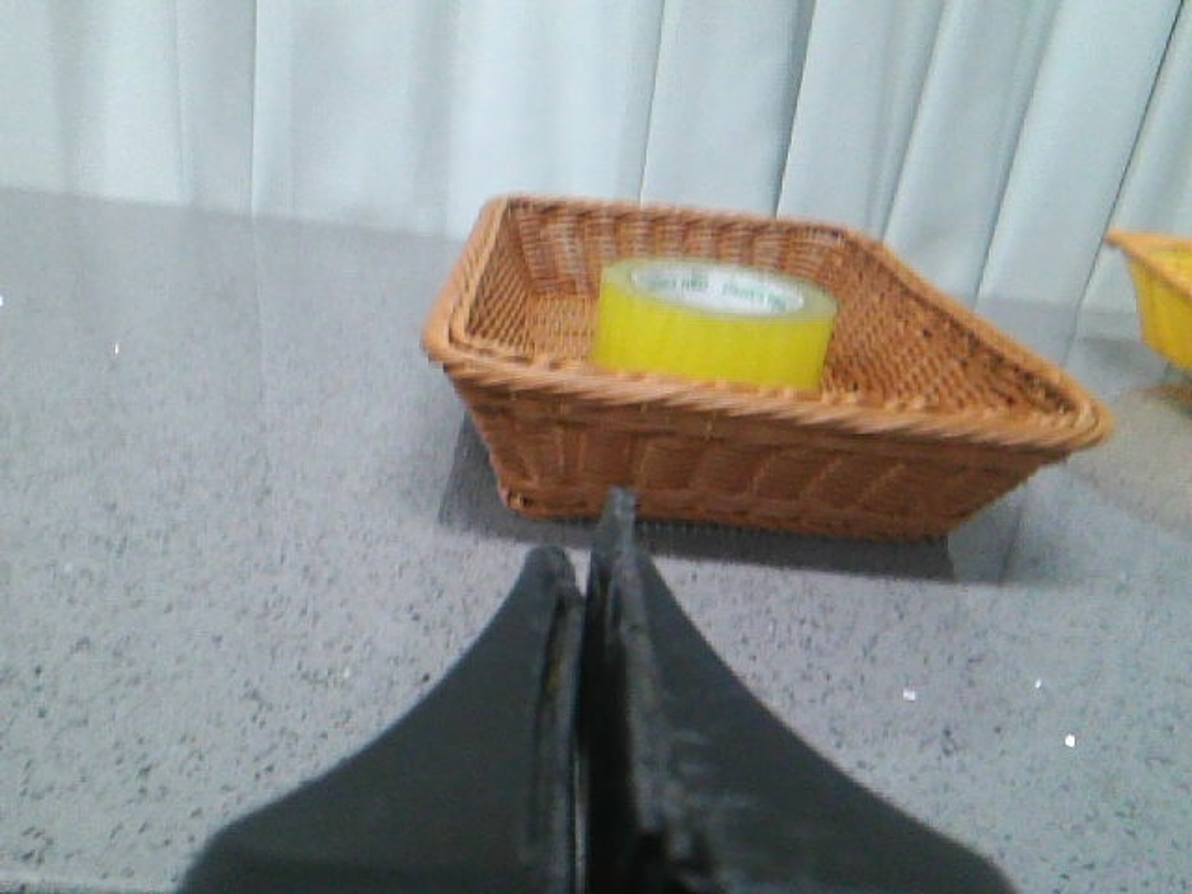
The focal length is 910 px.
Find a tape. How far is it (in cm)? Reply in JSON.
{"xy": [710, 321], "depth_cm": 38.5}
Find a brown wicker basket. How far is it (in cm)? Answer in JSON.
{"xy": [934, 414], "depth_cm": 29.6}
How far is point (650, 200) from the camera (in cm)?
76.1
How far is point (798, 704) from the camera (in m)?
0.258
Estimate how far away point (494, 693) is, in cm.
8.2
